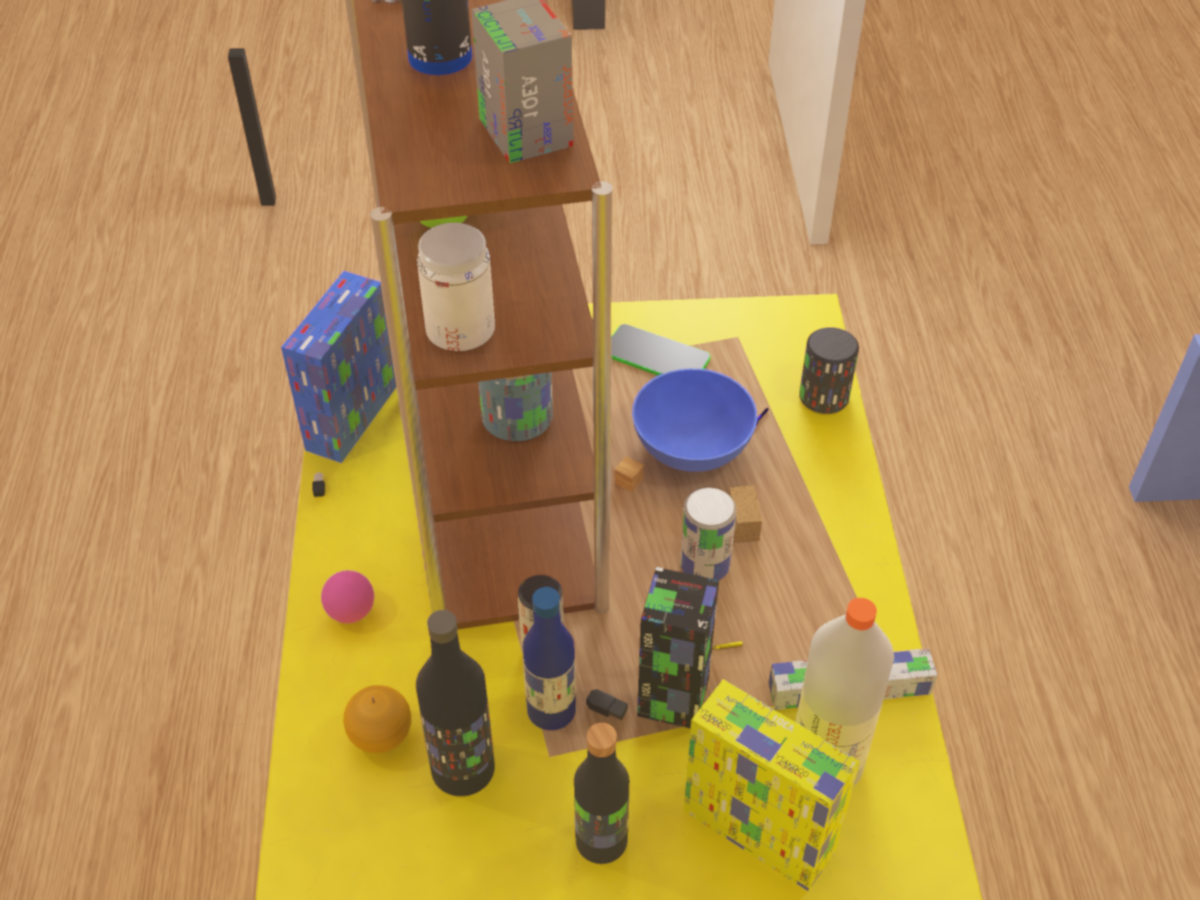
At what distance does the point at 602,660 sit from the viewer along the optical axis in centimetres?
179.5

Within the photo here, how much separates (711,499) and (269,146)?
2072 mm

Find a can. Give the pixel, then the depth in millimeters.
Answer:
[708,533], 1789 millimeters

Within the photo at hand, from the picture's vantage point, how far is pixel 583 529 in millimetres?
1914

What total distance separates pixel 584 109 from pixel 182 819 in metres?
2.017

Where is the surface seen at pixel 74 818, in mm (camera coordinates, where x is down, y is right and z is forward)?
(592, -844, 2310)

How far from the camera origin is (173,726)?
2421 mm

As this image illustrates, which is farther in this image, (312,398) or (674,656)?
(312,398)

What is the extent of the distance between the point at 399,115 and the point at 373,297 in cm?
55.6

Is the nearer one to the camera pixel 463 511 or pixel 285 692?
pixel 463 511

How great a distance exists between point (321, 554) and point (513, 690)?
336 mm

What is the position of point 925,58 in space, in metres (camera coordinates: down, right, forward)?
(-1.012, 0.842, 3.720)

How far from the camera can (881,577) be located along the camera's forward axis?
6.167 feet

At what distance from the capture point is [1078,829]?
7.535ft

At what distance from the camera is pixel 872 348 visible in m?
3.017

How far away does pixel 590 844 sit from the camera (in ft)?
5.203

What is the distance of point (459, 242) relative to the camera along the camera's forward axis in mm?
1440

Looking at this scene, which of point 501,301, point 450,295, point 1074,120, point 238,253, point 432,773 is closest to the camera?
point 450,295
